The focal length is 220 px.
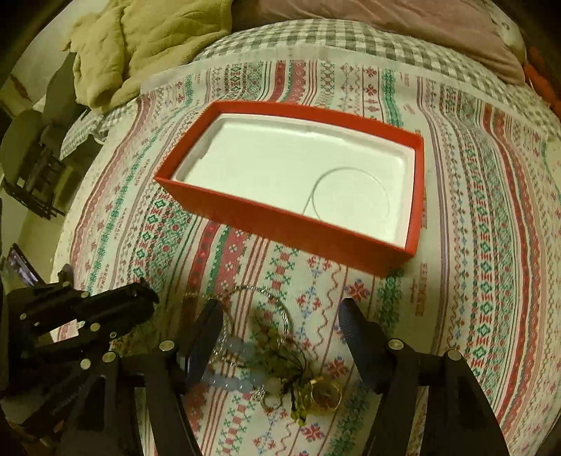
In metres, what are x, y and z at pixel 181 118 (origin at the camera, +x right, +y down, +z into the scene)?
(-0.142, -0.183, 0.243)

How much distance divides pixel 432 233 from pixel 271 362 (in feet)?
0.516

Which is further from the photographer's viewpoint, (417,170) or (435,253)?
(435,253)

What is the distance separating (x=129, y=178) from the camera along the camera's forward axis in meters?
0.227

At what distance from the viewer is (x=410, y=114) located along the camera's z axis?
0.587ft

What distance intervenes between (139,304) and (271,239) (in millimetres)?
109

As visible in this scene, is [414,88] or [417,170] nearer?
[417,170]

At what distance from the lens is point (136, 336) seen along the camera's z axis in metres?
0.156

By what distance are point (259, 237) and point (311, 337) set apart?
85mm

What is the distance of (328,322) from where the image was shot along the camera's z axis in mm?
139

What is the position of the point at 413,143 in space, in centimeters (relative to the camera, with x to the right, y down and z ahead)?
(9.6, -7.5, 12.1)

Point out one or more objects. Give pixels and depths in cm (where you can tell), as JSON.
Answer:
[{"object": "thin wire hoop", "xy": [350, 189]}, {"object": "crumpled olive blanket", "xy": [140, 46]}, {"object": "red box", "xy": [280, 220], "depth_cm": 12.0}]

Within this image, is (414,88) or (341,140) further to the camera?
(414,88)

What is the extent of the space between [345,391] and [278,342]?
0.201ft

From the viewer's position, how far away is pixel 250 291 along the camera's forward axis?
0.509 ft

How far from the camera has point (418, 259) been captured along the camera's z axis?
13.9cm

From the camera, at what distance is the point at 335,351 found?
131mm

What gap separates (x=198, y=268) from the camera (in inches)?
6.64
